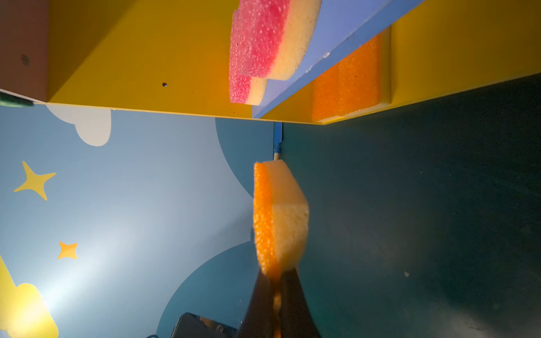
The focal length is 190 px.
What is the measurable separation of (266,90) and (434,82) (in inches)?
6.52

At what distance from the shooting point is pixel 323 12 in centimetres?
11.0

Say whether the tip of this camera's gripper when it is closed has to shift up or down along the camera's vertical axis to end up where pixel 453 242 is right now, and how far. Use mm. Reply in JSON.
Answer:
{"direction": "down", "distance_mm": 23}

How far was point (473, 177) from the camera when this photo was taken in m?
0.156

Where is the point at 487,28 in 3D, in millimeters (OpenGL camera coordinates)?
(159, 87, -139)

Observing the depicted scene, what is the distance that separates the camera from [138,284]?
64.3cm

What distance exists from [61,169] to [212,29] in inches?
25.02

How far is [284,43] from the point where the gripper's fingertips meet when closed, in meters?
0.122

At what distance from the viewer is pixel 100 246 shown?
0.602m

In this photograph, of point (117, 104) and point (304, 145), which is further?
point (304, 145)

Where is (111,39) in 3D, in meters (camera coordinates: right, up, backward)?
(-0.213, 0.143, -0.250)

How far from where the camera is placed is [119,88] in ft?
0.837

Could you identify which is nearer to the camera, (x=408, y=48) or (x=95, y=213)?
(x=408, y=48)

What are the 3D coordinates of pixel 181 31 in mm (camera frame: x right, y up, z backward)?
(-132, 168, -275)

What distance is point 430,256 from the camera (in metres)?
0.186

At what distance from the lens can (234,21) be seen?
0.235 meters

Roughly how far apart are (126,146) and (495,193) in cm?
78.0

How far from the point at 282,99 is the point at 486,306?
9.18 inches

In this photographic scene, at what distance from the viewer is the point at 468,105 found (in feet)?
0.523

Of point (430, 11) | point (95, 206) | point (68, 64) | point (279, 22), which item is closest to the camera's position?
point (279, 22)

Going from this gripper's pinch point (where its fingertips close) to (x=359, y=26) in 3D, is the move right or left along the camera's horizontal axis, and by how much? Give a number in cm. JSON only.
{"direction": "right", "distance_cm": 4.0}

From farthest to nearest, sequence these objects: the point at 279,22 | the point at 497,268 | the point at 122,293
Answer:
the point at 122,293 → the point at 497,268 → the point at 279,22

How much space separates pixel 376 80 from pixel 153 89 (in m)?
0.288

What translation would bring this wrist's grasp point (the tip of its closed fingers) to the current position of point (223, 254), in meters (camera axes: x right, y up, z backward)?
(-0.183, -0.302, -0.624)

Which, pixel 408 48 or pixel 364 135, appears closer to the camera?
pixel 408 48

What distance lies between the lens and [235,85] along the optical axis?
0.220 m

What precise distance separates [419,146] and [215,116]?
266mm
